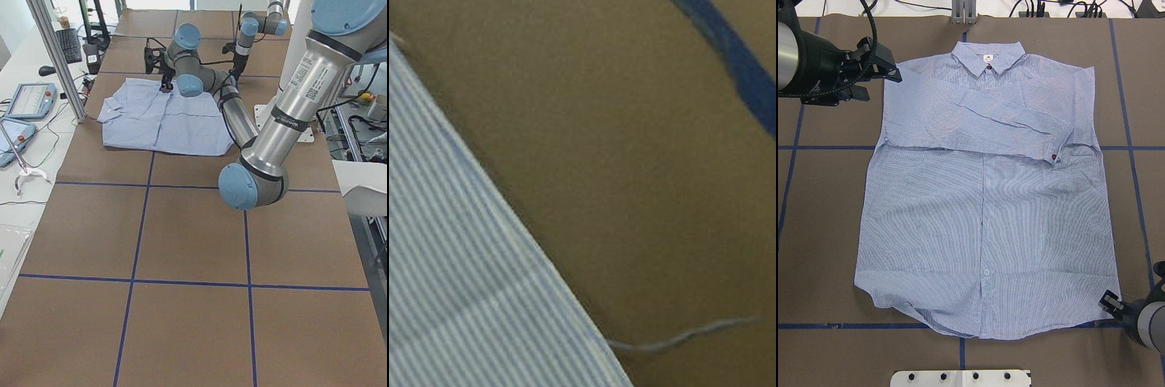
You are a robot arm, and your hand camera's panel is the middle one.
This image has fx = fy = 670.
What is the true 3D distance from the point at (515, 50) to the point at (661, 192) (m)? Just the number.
0.056
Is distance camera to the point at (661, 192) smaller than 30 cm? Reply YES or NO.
YES
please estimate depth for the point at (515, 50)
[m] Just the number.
0.186
